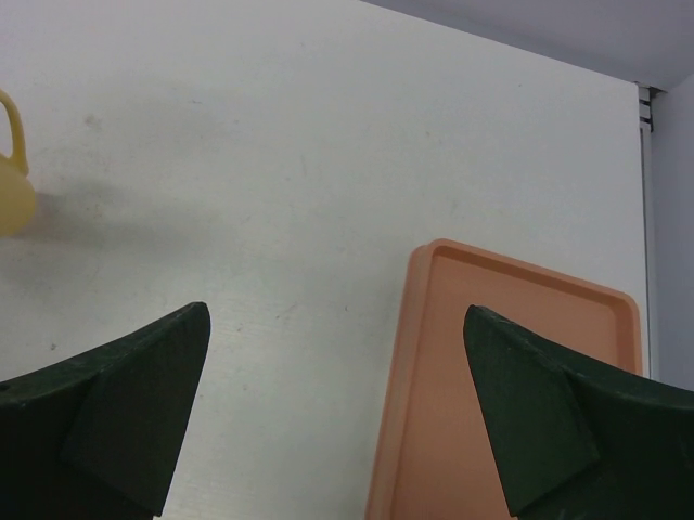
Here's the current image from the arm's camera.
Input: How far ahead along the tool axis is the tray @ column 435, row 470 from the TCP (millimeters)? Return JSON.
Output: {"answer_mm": 14}
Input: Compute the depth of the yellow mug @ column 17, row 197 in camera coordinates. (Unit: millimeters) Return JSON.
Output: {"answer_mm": 323}
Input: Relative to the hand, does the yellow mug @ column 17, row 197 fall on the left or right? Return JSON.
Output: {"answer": "left"}
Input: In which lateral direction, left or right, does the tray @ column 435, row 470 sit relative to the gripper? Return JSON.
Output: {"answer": "right"}
